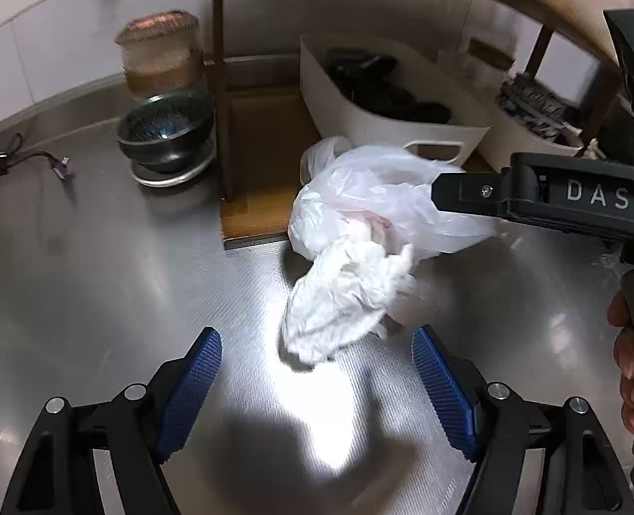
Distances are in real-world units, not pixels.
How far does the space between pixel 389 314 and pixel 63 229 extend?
0.267 m

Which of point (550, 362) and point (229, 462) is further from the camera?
point (550, 362)

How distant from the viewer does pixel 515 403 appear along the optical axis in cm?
6.5

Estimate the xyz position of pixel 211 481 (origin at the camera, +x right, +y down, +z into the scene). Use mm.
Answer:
(-55, 118, 121)

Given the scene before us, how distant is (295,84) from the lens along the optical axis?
1.097 feet

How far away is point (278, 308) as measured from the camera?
0.599ft

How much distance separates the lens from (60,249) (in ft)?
0.597

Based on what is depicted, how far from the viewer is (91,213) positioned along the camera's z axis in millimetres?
204

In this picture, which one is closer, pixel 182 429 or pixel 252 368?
pixel 182 429

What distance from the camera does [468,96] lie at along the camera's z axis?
0.238 m

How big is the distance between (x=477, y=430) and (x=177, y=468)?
0.481ft

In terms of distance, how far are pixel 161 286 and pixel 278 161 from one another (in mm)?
139

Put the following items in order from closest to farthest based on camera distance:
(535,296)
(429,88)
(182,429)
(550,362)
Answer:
1. (182,429)
2. (550,362)
3. (535,296)
4. (429,88)

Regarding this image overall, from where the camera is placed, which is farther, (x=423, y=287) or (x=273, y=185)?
(x=273, y=185)

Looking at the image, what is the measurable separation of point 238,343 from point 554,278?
10.73 inches

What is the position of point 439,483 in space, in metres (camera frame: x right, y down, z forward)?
(0.069, 0.129, 0.128)

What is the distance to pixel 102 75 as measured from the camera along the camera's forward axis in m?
0.250

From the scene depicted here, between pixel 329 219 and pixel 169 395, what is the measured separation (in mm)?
110

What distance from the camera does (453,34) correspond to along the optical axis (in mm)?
323

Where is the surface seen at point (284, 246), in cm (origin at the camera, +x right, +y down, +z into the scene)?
(-2.2, -0.8, 20.8)

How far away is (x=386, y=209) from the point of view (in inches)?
6.59

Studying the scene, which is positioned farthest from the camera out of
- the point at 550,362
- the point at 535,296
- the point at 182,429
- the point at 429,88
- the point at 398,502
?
the point at 429,88

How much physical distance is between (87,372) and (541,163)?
24.7 cm
